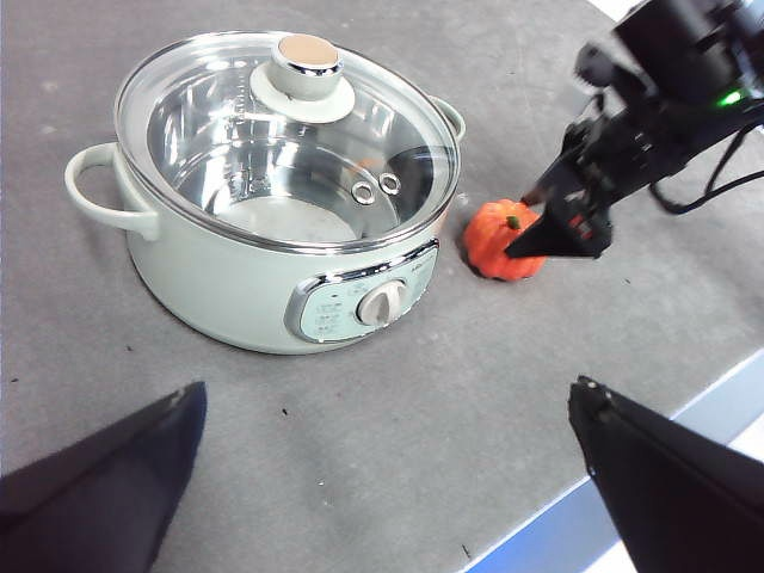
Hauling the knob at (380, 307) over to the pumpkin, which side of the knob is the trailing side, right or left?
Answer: left
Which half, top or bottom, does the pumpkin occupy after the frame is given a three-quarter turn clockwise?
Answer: top
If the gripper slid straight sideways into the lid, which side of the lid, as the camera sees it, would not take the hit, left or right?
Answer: left
